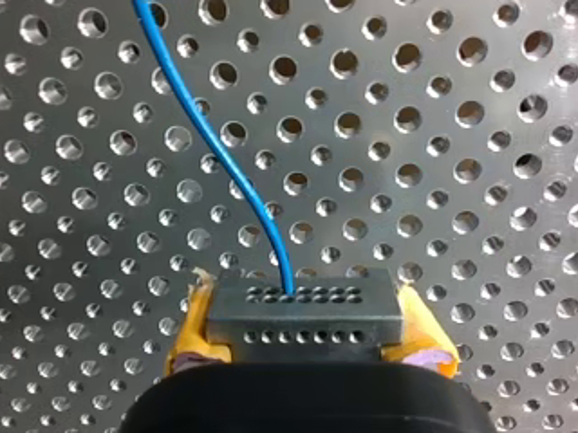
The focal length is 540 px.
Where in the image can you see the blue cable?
(212,145)

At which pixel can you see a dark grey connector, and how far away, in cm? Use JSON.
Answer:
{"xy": [306, 311], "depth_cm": 12.4}

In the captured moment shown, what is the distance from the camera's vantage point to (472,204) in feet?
0.644

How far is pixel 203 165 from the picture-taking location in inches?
7.79

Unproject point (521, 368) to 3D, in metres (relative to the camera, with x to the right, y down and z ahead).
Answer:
(0.097, 0.064, 0.225)

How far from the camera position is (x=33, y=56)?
185 mm

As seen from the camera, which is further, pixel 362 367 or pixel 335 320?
pixel 335 320

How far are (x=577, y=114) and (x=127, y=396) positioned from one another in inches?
8.49

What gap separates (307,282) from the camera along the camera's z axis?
13.5cm

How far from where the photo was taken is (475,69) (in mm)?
177

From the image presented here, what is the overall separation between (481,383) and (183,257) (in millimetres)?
136

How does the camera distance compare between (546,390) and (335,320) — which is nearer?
(335,320)

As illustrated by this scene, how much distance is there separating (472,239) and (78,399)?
189 mm

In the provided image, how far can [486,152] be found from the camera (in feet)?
0.616

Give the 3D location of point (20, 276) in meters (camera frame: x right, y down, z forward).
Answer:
(-0.110, 0.025, 0.224)

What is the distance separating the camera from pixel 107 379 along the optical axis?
0.802 feet

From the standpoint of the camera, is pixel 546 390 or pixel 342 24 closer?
pixel 342 24

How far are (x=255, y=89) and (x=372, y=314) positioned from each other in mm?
95

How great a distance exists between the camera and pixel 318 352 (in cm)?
12.4
